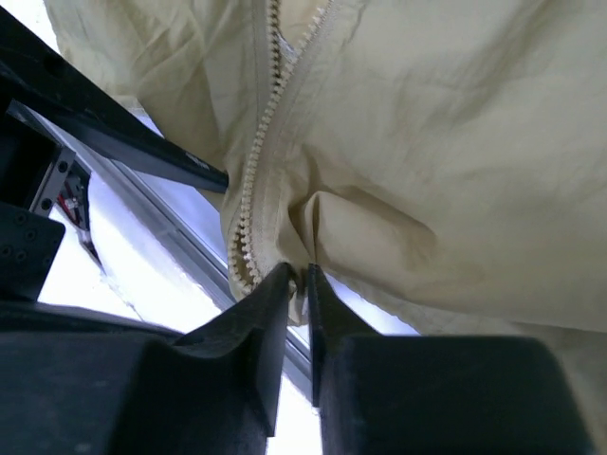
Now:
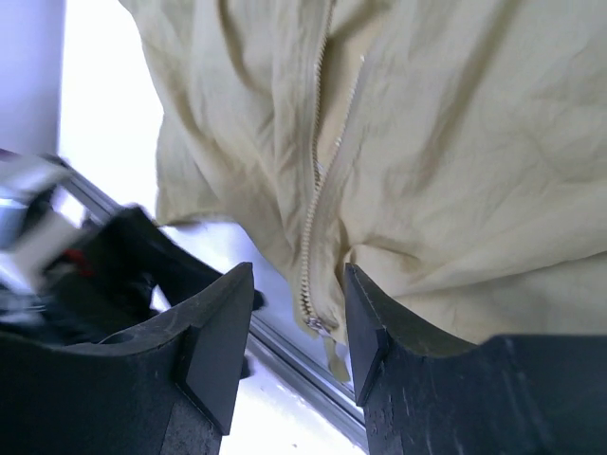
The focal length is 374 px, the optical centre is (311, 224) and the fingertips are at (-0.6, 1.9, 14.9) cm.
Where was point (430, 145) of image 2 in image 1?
[506, 38]
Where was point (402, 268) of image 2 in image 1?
[404, 250]
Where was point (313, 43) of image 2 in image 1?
out of view
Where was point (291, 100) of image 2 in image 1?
out of view
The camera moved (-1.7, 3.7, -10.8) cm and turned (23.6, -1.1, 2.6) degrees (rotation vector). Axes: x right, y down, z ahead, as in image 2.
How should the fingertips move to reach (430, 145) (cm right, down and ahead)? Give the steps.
Same point in image 1: (506, 38)
Lens distortion: small
Corrected for the turn = (506, 38) rotated by (-23.6, 1.1, -2.6) degrees = (489, 197)
Parallax in x = 489 - 430 = 59 px
Pixels from centre = 489 - 311 = 178 px
Depth = (focal length · move right - pixels from centre · move ahead) / parallax = (374 · (-1.7) - 178 · (-10.8)) / 59 = (-635.8 - (-1922.4)) / 59 = 1286.6 / 59 = 21.8 cm
Right of the camera = (x - centre x) · depth / focal length = (430 - 311) · 21.8 / 374 = 6.9 cm
Down from the camera = (y - centre y) · depth / focal length = (145 - 224) · 21.8 / 374 = -4.6 cm
From the fingertips = (right, down, depth) - fingertips = (6.9, -4.6, 21.8) - (-0.6, 1.9, 14.9) = (7.5, -6.5, 6.9) cm
Between the fingers? no
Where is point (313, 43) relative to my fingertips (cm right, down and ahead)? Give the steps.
Same point in image 1: out of view, so can't triangulate
Depth ≈ 24.3 cm
Right of the camera = (x - centre x) · depth / focal length = (313 - 311) · 24.3 / 374 = 0.1 cm
Down from the camera = (y - centre y) · depth / focal length = (43 - 224) · 24.3 / 374 = -11.8 cm
From the fingertips = (right, down, depth) - fingertips = (0.1, -11.8, 24.3) - (-0.6, 1.9, 14.9) = (0.7, -13.7, 9.4) cm
Between the fingers? no
